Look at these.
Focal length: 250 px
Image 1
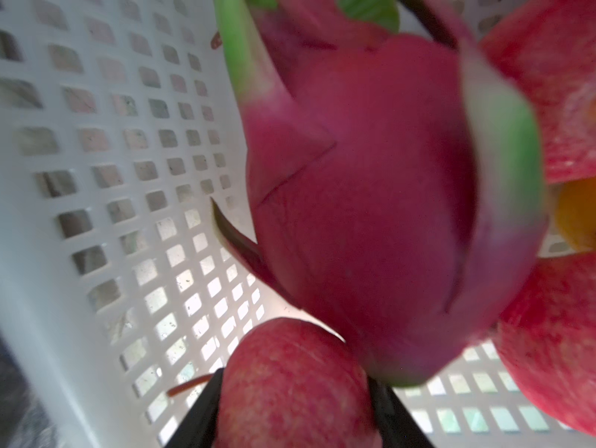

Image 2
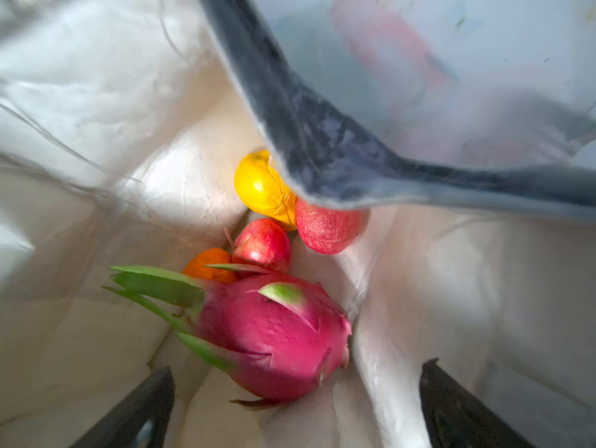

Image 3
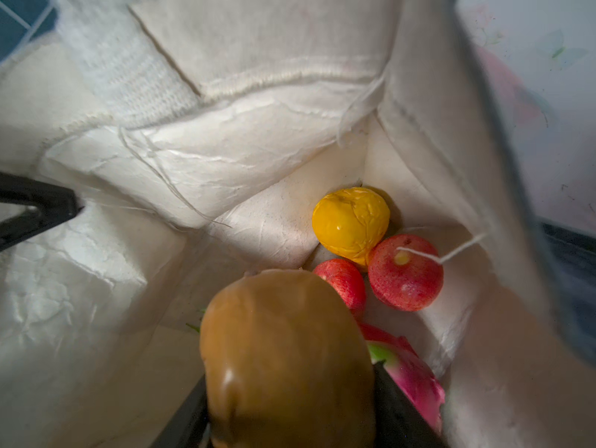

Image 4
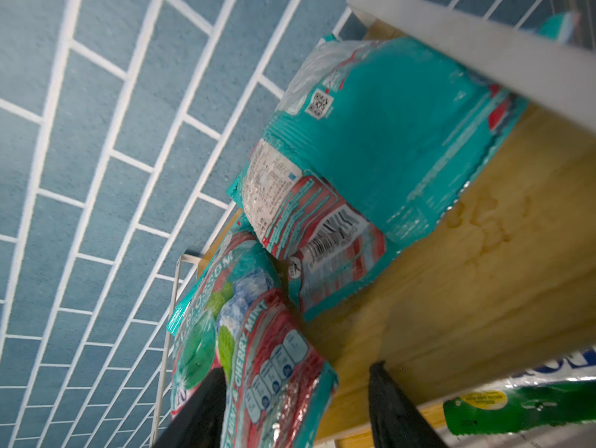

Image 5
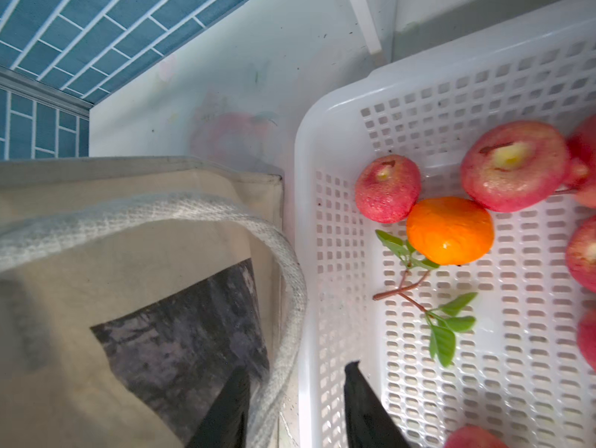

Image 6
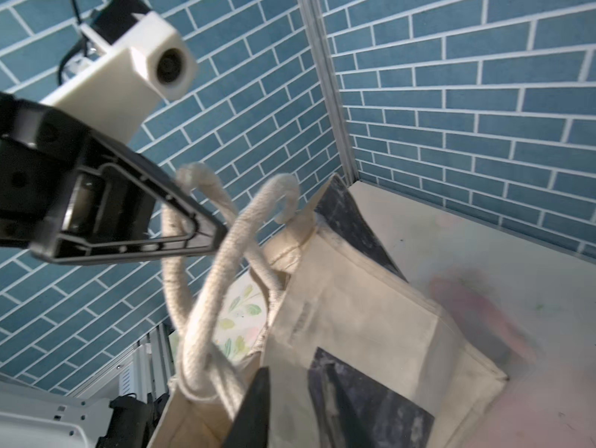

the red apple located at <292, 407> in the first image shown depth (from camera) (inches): 2.6
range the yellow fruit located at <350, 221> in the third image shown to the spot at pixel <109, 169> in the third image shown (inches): 6.7
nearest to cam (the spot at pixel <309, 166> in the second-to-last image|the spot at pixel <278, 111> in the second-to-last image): spot at pixel <309, 166> in the second-to-last image
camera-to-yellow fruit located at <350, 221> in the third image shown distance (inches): 8.6
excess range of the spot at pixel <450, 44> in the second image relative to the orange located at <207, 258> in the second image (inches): 3.9
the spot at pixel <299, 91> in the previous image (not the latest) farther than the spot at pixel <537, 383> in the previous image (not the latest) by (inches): 5.3
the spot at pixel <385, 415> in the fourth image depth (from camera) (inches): 2.9
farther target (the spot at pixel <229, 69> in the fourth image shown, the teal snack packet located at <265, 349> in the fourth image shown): spot at pixel <229, 69> in the fourth image shown
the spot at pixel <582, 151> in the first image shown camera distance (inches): 3.0
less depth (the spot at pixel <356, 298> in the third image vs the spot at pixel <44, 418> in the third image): spot at pixel <44, 418> in the third image
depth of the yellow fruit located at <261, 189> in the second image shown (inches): 8.6
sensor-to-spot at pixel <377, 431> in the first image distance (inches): 2.9
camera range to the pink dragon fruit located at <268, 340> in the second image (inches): 6.1
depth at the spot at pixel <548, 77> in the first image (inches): 2.8
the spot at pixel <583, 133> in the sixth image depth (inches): 14.7
